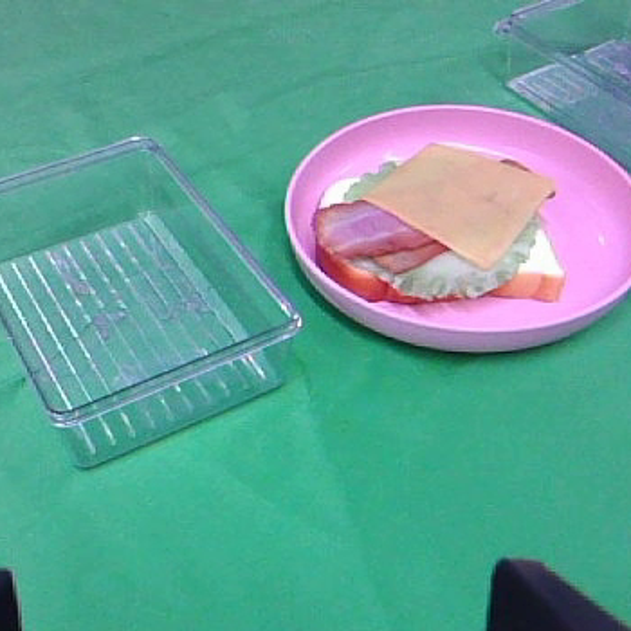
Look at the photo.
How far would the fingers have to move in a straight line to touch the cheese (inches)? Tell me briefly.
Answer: I estimate 17.5 in.
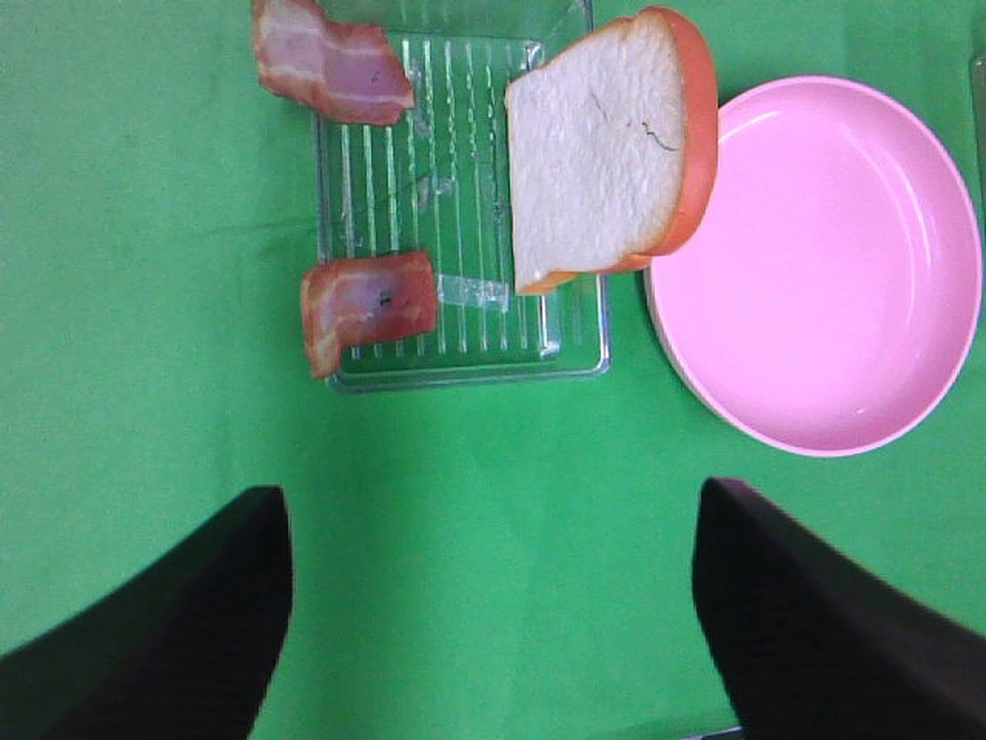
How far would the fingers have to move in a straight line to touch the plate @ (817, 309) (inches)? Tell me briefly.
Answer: I estimate 14.9 in.
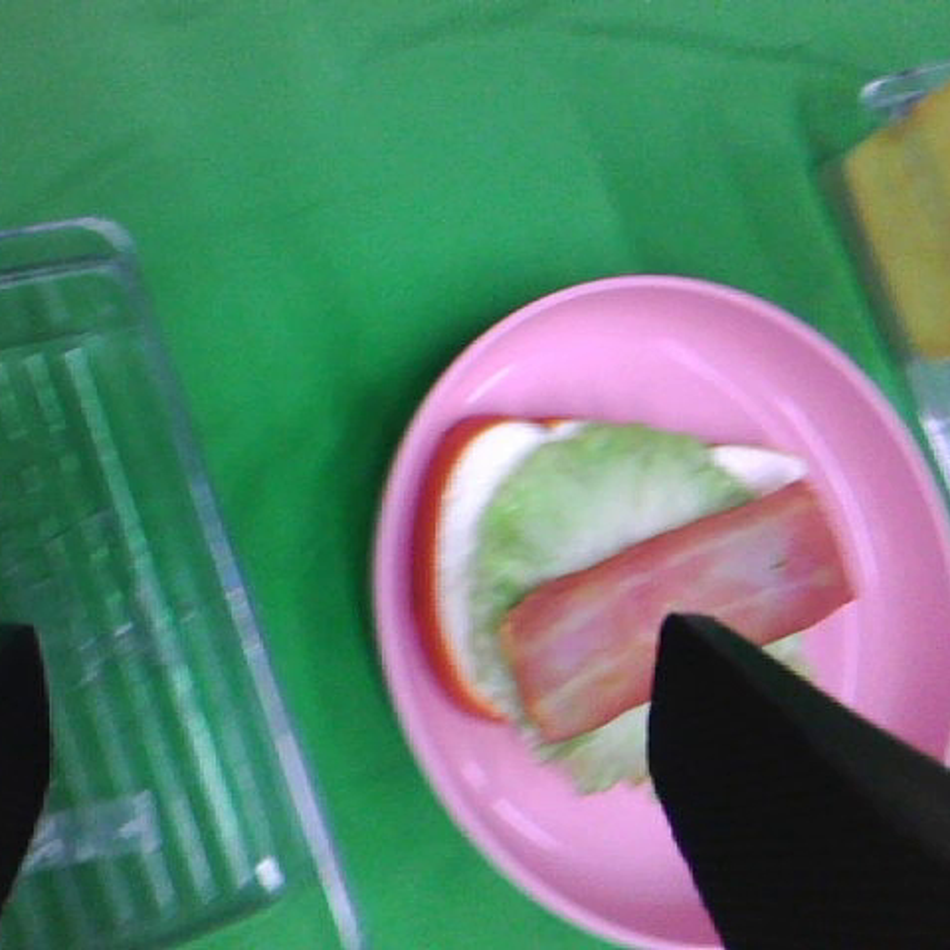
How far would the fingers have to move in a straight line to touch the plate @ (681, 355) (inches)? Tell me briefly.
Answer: I estimate 9.9 in.
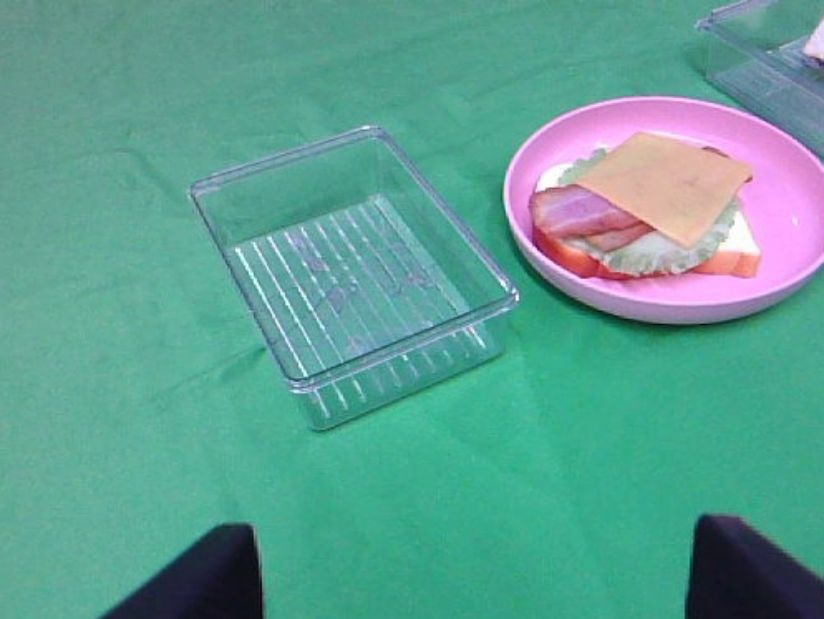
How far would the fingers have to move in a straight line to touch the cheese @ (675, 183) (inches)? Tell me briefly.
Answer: I estimate 17.4 in.
